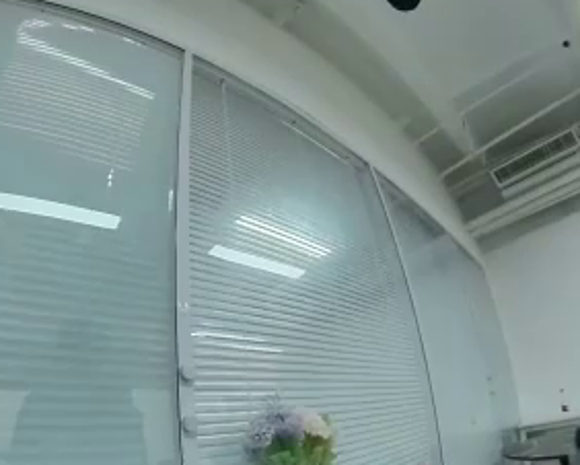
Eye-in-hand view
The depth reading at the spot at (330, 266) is 41.2 inches.
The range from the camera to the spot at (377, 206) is 63.8 inches.
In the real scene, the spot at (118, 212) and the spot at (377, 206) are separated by 50.3 inches, point to point.
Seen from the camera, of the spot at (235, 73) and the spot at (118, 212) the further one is the spot at (235, 73).
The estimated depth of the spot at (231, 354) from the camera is 24.0 inches.
